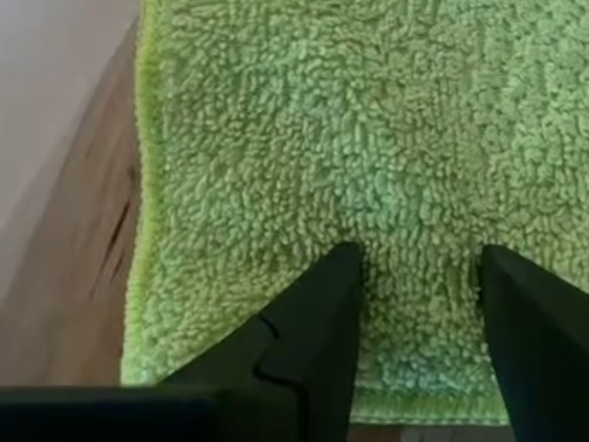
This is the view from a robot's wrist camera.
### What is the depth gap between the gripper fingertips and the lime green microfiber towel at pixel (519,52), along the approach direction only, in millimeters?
23 mm

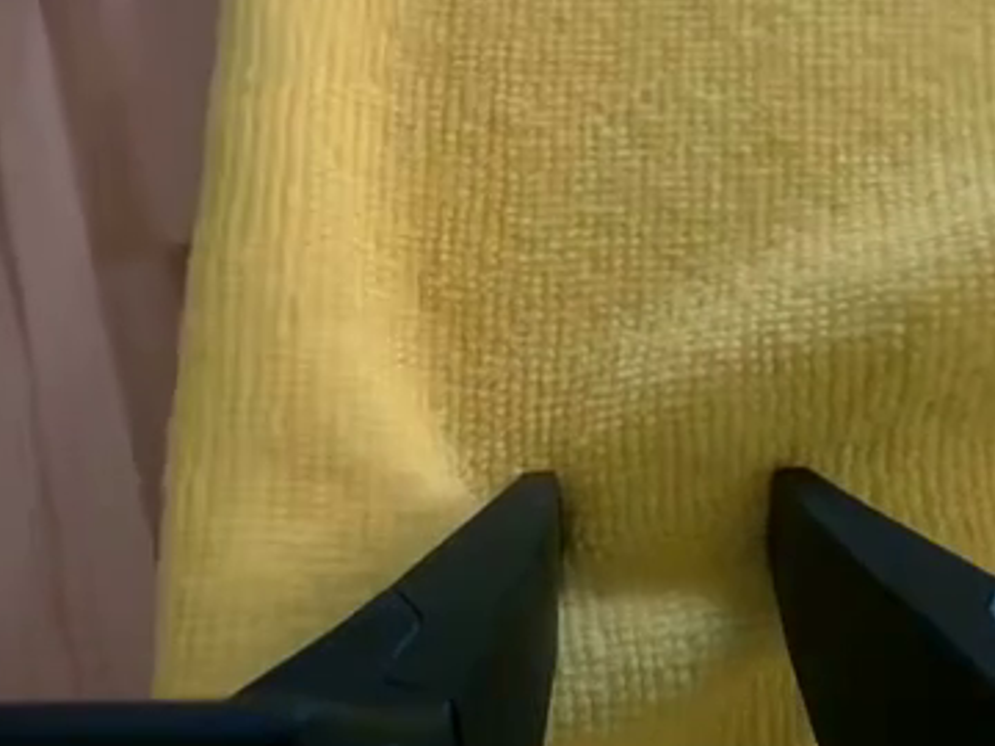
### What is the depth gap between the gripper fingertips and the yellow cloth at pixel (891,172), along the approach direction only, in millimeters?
13 mm

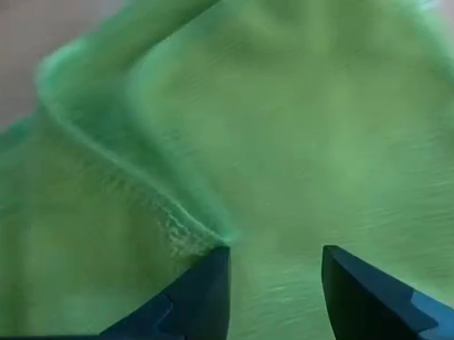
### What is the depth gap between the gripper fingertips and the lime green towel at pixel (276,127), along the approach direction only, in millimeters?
48 mm

